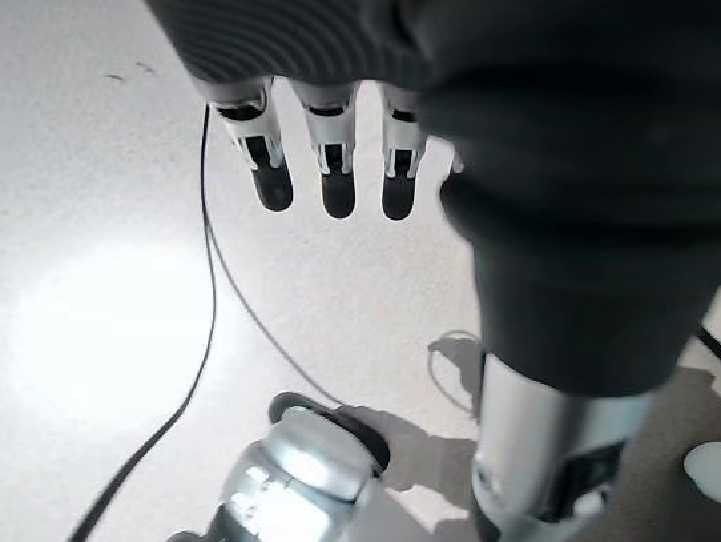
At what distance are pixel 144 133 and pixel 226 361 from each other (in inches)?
14.76

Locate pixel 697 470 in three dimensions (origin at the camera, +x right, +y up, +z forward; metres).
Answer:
(0.547, -0.323, 0.630)

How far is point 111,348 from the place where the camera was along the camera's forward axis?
0.574 metres

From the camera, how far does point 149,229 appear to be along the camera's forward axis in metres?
0.627

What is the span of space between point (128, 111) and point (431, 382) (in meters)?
0.633

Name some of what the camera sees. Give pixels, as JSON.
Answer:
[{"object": "cable", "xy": [214, 304]}]

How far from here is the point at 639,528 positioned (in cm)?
61.0

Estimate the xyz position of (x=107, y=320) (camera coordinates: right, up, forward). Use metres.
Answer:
(-0.363, -0.072, 0.584)

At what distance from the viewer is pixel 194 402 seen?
567 mm

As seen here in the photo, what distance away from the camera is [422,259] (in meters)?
0.686

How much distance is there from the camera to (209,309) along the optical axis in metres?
0.606

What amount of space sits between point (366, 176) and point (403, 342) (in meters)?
0.288

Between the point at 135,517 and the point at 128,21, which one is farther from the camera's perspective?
the point at 128,21

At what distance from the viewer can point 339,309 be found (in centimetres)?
64.1

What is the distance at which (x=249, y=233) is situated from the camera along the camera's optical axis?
0.650 metres

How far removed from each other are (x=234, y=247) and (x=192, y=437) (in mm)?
287
